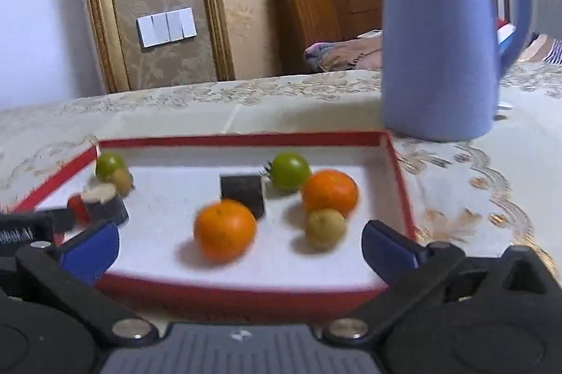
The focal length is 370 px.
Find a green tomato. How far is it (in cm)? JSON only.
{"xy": [290, 170], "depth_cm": 30.1}
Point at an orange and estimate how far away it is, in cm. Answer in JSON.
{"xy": [224, 231], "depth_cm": 23.3}
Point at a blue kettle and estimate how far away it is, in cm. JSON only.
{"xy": [444, 61], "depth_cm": 33.7}
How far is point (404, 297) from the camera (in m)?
0.064
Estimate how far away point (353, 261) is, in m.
0.226
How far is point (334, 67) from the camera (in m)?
1.084
